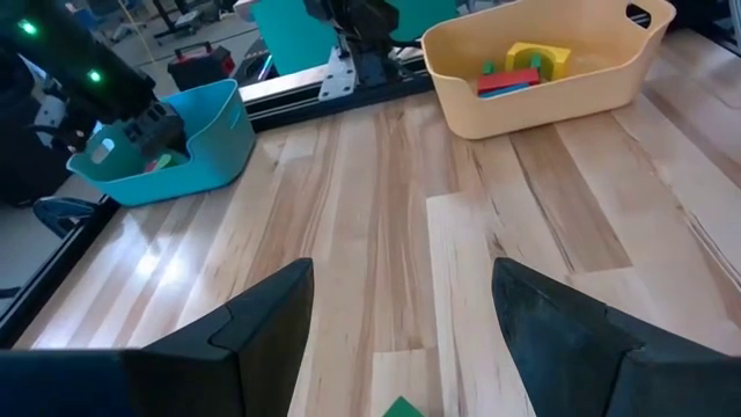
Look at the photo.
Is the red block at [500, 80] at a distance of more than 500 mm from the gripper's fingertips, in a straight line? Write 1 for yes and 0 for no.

0

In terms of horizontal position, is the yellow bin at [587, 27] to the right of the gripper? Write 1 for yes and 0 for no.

1

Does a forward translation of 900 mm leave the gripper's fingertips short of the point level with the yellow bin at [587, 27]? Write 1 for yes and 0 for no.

0

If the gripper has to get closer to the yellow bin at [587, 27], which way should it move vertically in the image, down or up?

up

